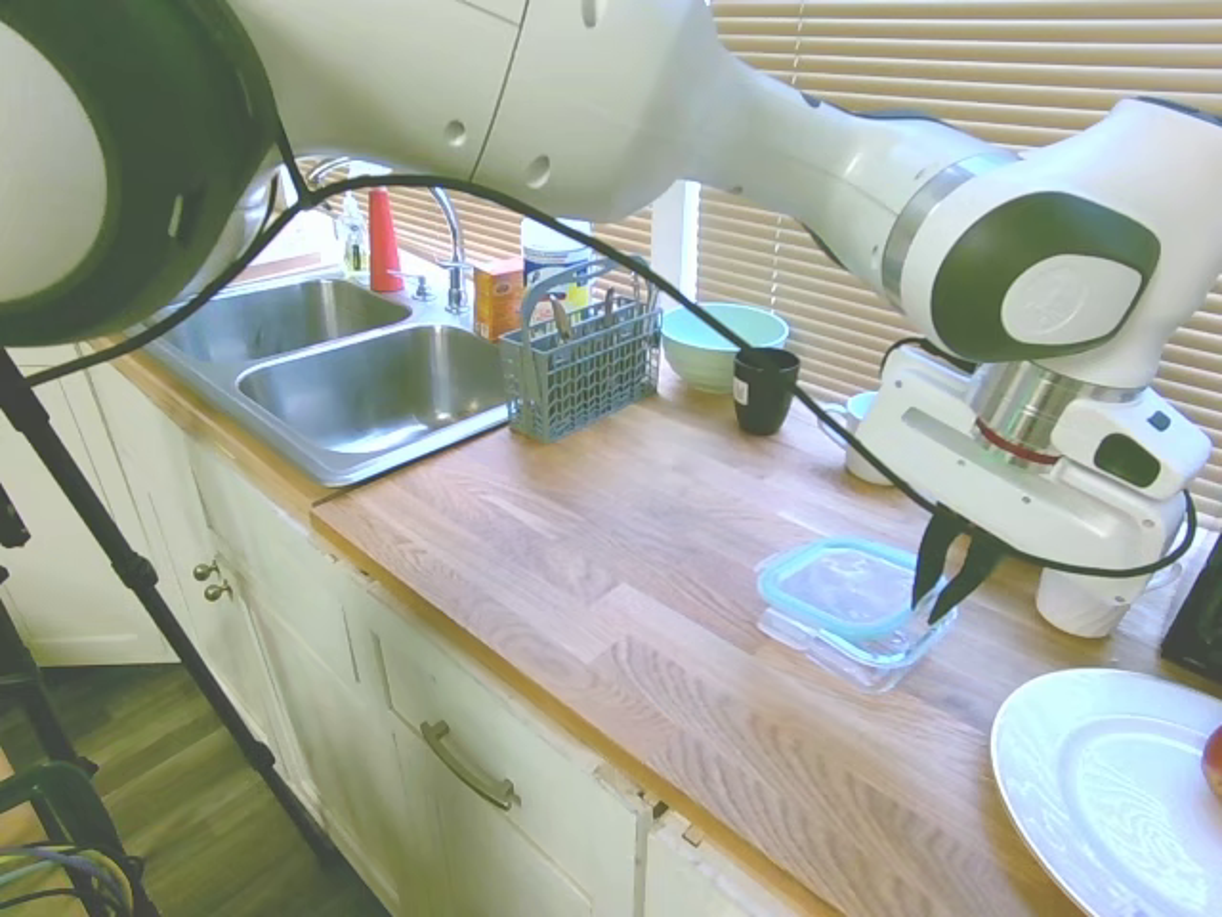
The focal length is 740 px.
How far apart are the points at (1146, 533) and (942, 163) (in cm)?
23.3
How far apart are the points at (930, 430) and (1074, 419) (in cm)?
9.9
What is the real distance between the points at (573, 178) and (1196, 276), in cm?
31.1
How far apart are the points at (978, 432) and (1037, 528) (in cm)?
6.8
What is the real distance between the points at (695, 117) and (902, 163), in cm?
16.5
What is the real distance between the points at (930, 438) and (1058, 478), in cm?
8.0
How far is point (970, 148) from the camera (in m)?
0.36
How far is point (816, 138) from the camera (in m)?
0.40
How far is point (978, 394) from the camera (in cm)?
44.9
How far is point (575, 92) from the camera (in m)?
0.24
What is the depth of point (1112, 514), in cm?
42.5
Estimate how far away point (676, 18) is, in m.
0.25
